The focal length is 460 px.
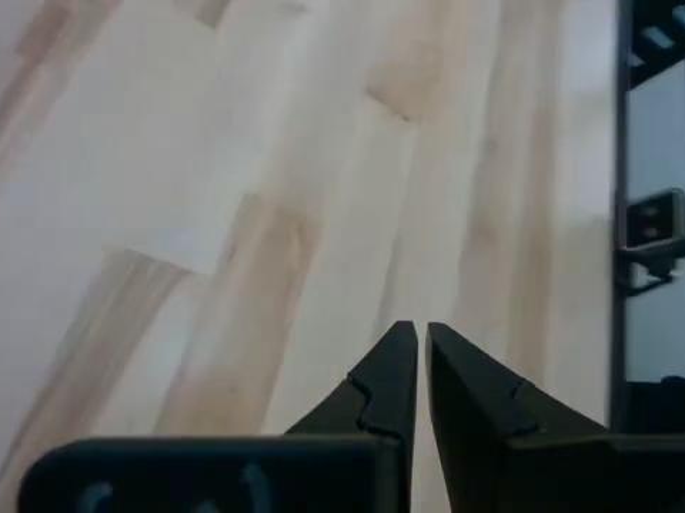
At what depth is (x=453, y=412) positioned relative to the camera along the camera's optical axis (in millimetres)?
78

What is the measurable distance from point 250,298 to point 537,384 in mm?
184

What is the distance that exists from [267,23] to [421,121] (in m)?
0.11

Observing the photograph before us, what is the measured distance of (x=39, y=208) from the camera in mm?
193

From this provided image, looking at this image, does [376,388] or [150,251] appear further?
[150,251]

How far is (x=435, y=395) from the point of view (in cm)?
8.9

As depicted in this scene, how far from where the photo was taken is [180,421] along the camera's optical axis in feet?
0.64

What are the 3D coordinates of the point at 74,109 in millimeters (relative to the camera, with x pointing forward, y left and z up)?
(208, 115, 64)

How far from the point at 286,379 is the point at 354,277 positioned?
6.3cm

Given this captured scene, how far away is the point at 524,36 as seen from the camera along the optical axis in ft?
1.20

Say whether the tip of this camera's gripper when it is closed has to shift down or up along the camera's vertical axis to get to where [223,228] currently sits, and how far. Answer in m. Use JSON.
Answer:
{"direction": "up", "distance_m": 0.033}

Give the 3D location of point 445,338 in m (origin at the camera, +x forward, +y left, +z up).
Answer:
(0.093, -0.021, -0.017)

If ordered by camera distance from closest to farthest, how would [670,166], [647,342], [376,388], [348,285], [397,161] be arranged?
[376,388]
[348,285]
[397,161]
[647,342]
[670,166]

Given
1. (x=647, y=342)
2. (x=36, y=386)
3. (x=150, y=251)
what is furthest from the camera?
(x=647, y=342)

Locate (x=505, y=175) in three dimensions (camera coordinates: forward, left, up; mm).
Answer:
(313, -114, 56)

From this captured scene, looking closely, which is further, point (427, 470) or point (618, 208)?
point (618, 208)

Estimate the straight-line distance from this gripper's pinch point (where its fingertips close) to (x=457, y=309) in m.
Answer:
0.17

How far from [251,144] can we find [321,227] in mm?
55

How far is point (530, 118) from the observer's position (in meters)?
0.34

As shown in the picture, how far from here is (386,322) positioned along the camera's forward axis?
245 mm

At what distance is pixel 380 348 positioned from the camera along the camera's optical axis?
0.295ft

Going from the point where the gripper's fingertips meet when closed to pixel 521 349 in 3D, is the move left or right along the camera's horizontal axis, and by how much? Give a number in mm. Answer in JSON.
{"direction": "right", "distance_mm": 93}

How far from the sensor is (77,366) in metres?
0.18

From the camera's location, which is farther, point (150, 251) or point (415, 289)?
point (415, 289)

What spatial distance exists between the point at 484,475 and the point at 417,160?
0.785 ft

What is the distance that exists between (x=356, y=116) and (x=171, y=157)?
10.7 centimetres

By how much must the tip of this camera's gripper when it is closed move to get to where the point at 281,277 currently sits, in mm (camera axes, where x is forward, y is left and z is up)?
(119, 48, 10)
